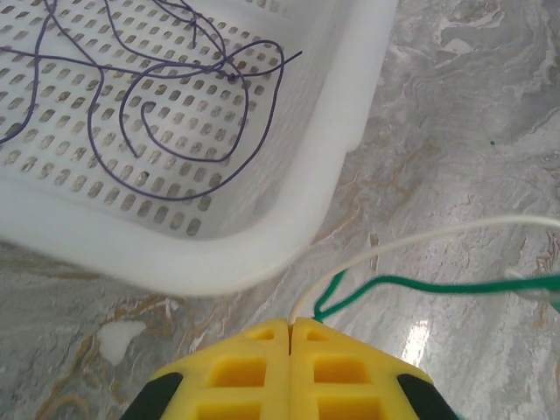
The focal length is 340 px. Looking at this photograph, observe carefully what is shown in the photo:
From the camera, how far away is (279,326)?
8.5 centimetres

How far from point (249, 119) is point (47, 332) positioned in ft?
0.530

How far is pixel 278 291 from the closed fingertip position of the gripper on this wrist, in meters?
0.097

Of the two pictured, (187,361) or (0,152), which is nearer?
(187,361)

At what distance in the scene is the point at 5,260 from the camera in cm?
16.8

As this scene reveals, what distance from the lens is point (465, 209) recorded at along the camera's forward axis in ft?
0.790

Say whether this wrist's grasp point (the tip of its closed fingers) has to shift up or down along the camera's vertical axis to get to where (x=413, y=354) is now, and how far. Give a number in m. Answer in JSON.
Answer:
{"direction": "down", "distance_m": 0.045}

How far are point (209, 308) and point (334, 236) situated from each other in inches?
3.33

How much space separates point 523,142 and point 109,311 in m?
0.327

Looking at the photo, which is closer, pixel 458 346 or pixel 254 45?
pixel 458 346

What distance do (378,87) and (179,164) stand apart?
6.74 inches

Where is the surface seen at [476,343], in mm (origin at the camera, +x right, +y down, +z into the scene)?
(113, 78, 201)

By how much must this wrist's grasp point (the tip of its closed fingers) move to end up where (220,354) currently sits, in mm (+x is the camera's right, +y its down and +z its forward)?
(-15, -5, -22)

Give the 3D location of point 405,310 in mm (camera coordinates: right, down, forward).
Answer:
(71, 58, 200)

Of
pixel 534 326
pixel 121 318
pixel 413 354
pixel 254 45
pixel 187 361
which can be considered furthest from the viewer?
pixel 254 45

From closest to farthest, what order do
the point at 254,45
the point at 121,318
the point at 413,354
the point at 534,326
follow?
1. the point at 121,318
2. the point at 413,354
3. the point at 534,326
4. the point at 254,45

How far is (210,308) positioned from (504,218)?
20.9 cm

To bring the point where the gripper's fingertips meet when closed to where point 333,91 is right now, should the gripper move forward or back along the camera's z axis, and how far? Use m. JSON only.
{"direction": "forward", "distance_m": 0.022}

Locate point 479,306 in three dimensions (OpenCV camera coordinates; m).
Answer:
(0.121, 0.060, 0.211)

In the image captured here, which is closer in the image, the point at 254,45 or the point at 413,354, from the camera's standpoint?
the point at 413,354

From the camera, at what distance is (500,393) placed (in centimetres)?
19.1

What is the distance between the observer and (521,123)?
0.962 feet

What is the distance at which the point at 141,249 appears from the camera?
0.266ft

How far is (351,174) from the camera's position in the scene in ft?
0.766

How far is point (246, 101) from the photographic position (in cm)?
23.3

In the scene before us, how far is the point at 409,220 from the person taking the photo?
8.95 inches

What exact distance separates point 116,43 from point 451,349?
0.287 metres
